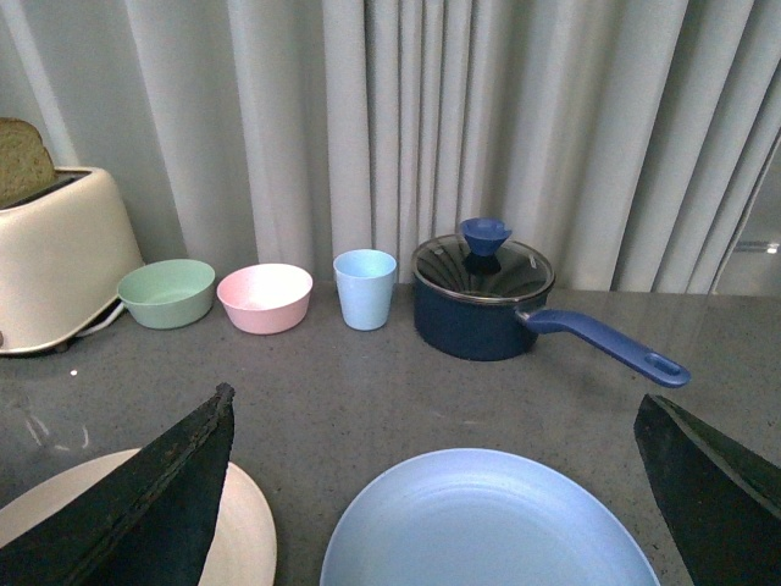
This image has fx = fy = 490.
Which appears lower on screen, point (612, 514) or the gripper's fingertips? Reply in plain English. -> In the image, point (612, 514) appears lower than the gripper's fingertips.
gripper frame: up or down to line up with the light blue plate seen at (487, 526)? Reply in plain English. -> In the gripper's own frame, the vertical direction toward the light blue plate seen at (487, 526) is down.
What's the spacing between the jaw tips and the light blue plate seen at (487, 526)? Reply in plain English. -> That's about 31.7 centimeters.
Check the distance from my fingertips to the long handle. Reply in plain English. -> Distance is 39.3 centimeters.
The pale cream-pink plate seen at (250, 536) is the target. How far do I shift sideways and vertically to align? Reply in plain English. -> 10.6 centimeters to the left and 24.3 centimeters down, then it's aligned.
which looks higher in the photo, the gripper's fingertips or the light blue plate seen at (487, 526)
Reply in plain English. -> In the photo, the gripper's fingertips appear higher than the light blue plate seen at (487, 526).
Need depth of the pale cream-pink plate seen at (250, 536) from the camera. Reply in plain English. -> Around 33.8 centimeters.
